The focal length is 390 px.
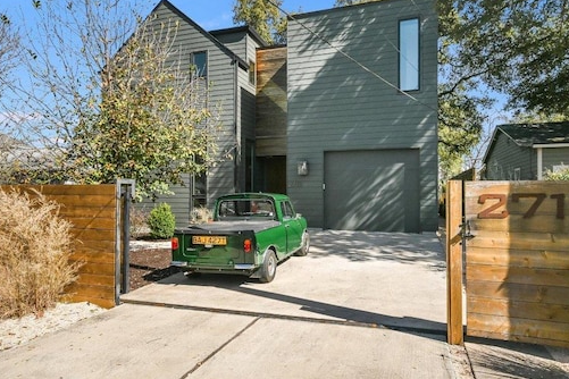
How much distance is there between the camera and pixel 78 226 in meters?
5.04

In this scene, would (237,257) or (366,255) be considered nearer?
(237,257)

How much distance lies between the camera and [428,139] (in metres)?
11.5

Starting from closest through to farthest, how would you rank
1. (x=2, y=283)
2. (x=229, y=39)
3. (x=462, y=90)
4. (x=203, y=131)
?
1. (x=2, y=283)
2. (x=203, y=131)
3. (x=229, y=39)
4. (x=462, y=90)

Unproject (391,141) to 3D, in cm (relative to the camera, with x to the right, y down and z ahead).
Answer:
(322, -146, 1182)

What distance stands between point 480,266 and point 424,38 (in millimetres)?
9875

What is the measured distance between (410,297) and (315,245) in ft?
15.0

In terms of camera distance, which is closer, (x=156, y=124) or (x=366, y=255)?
(x=156, y=124)

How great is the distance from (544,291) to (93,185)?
16.6 ft

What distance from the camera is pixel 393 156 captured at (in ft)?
39.1

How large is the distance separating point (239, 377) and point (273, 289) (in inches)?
105

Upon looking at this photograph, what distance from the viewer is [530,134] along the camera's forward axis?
1381 centimetres

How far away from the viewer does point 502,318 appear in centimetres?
359

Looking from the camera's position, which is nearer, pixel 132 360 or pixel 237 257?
pixel 132 360

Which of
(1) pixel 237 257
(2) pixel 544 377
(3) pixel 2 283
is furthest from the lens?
(1) pixel 237 257

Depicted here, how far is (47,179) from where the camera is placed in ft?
21.6

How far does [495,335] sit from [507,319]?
7.1 inches

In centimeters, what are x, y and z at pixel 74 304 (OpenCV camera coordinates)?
(-271, 149, 495)

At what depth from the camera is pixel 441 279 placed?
247 inches

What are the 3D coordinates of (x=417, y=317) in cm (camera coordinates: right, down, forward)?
(150, 144, 445)

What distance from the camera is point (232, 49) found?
47.9 feet

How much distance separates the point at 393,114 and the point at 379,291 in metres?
7.57

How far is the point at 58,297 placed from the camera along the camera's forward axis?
4.93 m
